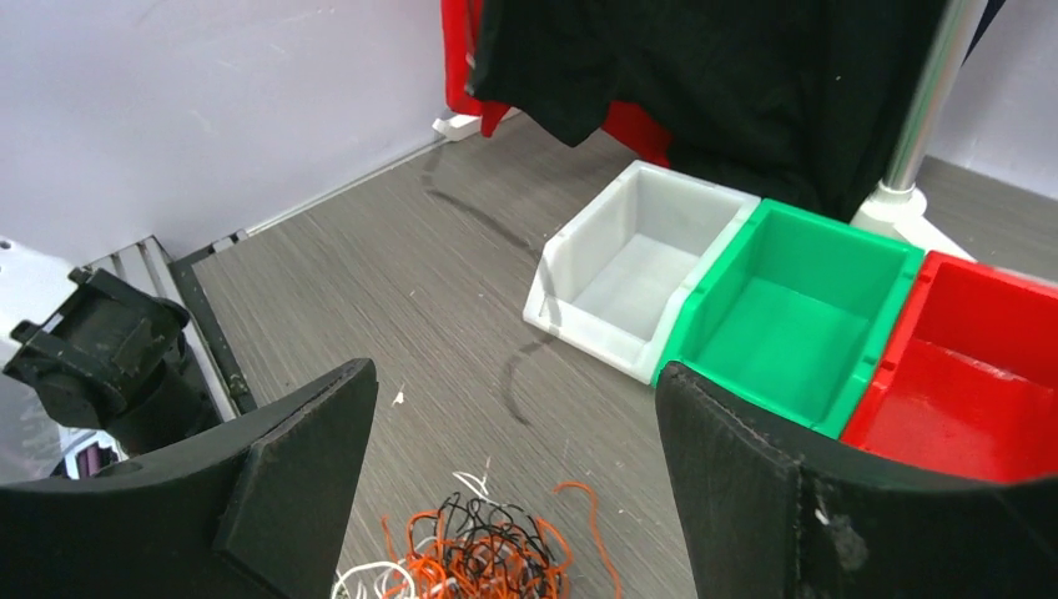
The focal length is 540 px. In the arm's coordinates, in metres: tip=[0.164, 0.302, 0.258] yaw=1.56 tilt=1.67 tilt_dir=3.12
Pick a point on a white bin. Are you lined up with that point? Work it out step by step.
White bin: pixel (629, 255)
Where the gripper would land if it went straight down: below the picture
Gap right in the picture ≈ 0.080 m
Gap up in the picture ≈ 0.316 m
Picture right, in the arm's axes = (cos(yaw), sin(yaw)) = (cos(1.56), sin(1.56)) = (0.011, 1.000)
Picture up, in the arm's axes = (-sin(yaw), cos(yaw)) = (-1.000, 0.011)
Move = gap right × picture right + gap up × picture up = 0.080 × (0.011, 1.000) + 0.316 × (-1.000, 0.011) = (-0.315, 0.083) m
Goal = tip + move = (0.164, 0.302) + (-0.315, 0.083) = (-0.151, 0.385) m
Distance to move = √((-0.315)² + 0.083²) = 0.326 m
Lined up (within 0.02 m)? 0.326 ≥ 0.02, so no
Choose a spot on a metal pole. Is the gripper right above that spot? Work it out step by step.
Metal pole: pixel (963, 28)
Where the gripper would land if it went straight down: below the picture
Gap right in the picture ≈ 0.304 m
Gap up in the picture ≈ 0.302 m
Picture right, in the arm's axes = (cos(yaw), sin(yaw)) = (cos(1.56), sin(1.56)) = (0.011, 1.000)
Picture up, in the arm's axes = (-sin(yaw), cos(yaw)) = (-1.000, 0.011)
Move = gap right × picture right + gap up × picture up = 0.304 × (0.011, 1.000) + 0.302 × (-1.000, 0.011) = (-0.299, 0.307) m
Goal = tip + move = (0.164, 0.302) + (-0.299, 0.307) = (-0.135, 0.609) m
Distance to move = √((-0.299)² + 0.307²) = 0.429 m
Lined up (within 0.02 m)? 0.429 ≥ 0.02, so no
